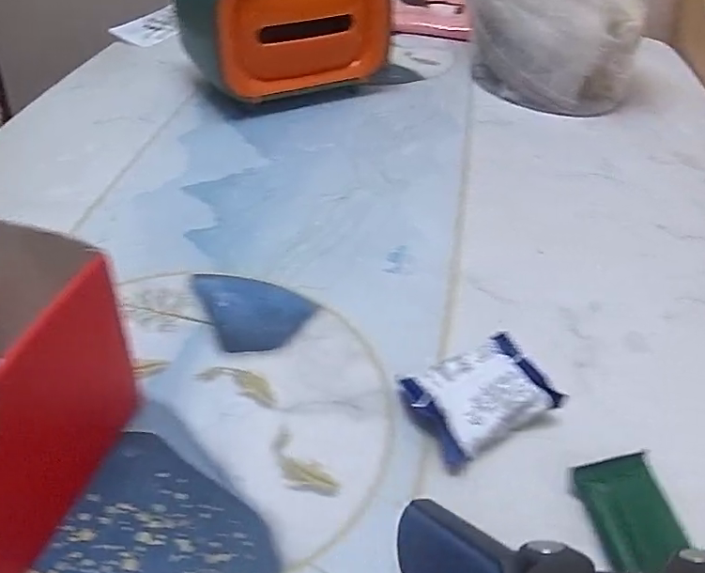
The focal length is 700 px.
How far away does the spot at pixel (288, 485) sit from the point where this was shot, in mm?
352 millimetres

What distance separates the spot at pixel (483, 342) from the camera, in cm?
44.0 centimetres

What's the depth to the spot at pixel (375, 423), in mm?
388 millimetres

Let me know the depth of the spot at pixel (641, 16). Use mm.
673 millimetres

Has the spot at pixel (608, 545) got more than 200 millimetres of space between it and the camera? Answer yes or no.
yes

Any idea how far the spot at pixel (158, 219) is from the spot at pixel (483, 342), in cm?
26.9 centimetres

